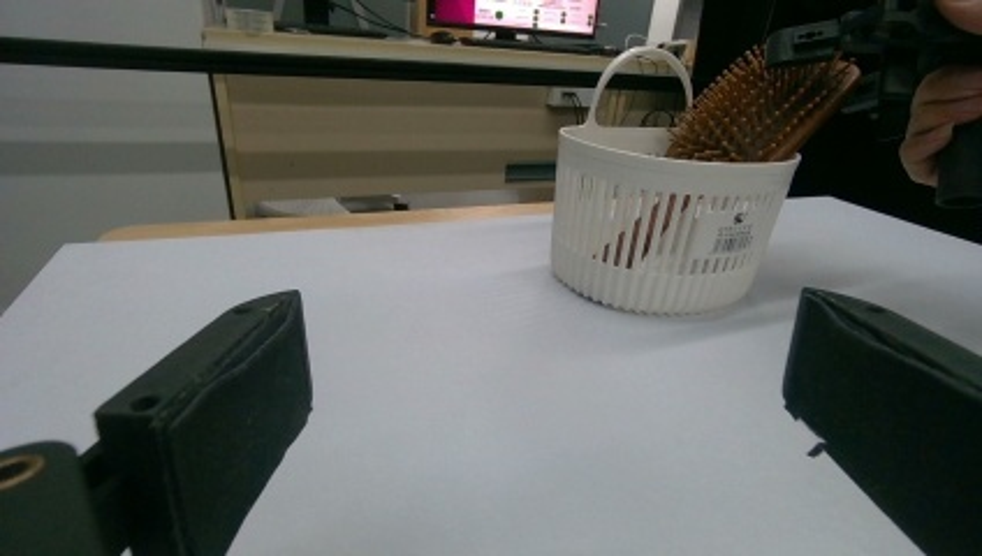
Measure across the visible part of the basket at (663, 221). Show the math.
True size ≈ 14.5 cm
Opposite edges: (559, 149), (772, 229)
Size in pixels = √((772 − 559)² + (229 − 149)²) = 228 px
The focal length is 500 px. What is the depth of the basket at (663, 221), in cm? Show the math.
Distance = focal length × true size ÷ size in pixels = 500 × 14.5 ÷ 228 = 31.8 cm
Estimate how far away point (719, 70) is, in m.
1.43
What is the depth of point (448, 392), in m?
0.24
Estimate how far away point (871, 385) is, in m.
0.07
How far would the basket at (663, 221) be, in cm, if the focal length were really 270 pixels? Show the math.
Distance = focal length × true size ÷ size in pixels = 270 × 14.5 ÷ 228 = 17.2 cm
